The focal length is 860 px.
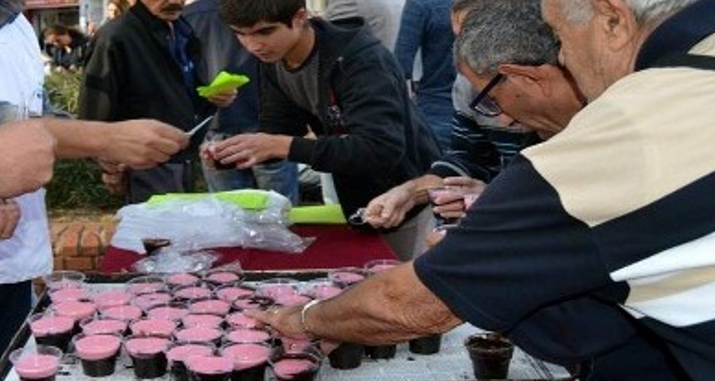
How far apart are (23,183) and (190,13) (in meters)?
3.31

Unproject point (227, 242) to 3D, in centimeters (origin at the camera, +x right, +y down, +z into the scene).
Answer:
(-43, 17, 282)

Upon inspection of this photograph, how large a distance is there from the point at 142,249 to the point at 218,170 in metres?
0.50

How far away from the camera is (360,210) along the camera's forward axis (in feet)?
9.31

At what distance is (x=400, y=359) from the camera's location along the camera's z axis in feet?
6.02

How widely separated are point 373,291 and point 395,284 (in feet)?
0.21

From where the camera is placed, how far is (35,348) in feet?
5.80

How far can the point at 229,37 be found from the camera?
170 inches

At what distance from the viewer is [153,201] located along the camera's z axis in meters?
3.02

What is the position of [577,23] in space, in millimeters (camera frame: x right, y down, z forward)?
(313, -241, 1271)

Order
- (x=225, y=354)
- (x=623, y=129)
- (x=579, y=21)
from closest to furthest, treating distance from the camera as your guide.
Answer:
1. (x=623, y=129)
2. (x=579, y=21)
3. (x=225, y=354)

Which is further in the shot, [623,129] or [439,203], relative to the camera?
[439,203]

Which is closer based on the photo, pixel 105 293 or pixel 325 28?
pixel 105 293

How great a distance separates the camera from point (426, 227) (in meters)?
3.25

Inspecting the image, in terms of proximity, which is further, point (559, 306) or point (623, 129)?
point (559, 306)

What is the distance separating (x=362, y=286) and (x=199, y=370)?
0.36 metres

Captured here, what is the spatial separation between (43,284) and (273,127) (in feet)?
4.26

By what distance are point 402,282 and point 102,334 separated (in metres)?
0.78

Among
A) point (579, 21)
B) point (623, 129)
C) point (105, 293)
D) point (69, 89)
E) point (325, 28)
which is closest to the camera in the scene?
point (623, 129)

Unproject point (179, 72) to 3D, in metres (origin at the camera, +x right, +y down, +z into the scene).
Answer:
(-0.84, -0.56, 4.01)

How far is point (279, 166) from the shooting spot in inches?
146

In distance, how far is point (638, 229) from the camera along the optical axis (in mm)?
1014

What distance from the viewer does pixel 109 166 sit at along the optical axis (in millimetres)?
2589
